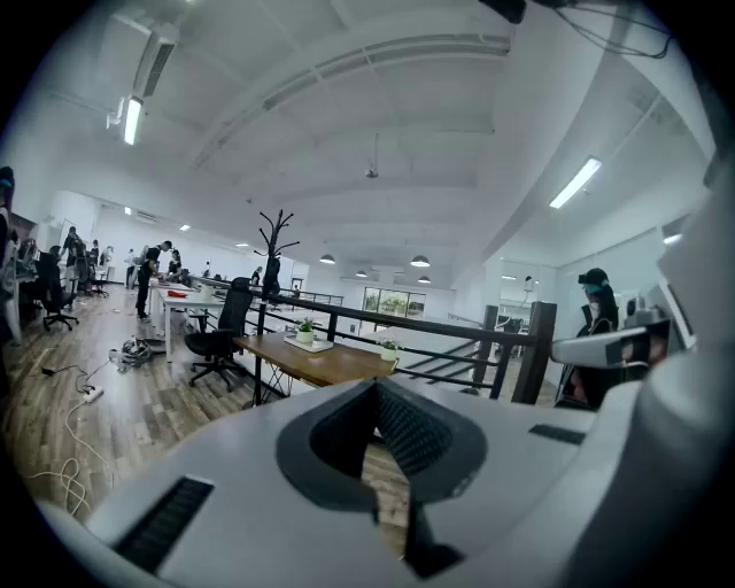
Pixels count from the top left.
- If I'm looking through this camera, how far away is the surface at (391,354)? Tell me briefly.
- Roughly 1107 mm from the viewpoint.
